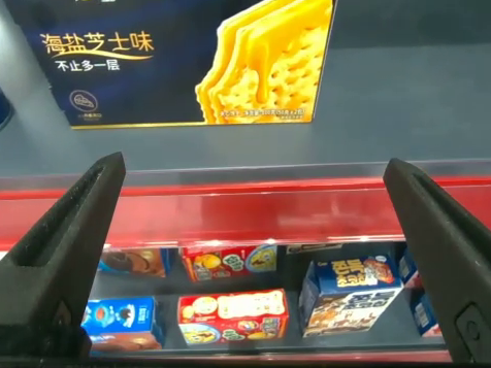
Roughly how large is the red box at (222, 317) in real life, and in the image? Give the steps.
Physical size ≈ 14.5 cm
Endpoints: (179, 321), (288, 312)
Size in the image = √((288 − 179)² + (321 − 312)²) = 109 px
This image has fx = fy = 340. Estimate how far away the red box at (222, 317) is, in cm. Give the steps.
Depth = focal length × physical size ÷ size in the image = 340 × 14.5 ÷ 109 = 45.2 cm
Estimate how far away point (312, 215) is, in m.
0.197
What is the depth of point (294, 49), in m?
0.175
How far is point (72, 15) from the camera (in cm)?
16.3
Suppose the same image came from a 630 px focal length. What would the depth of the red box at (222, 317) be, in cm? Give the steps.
Depth = focal length × physical size ÷ size in the image = 630 × 14.5 ÷ 109 = 83.8 cm
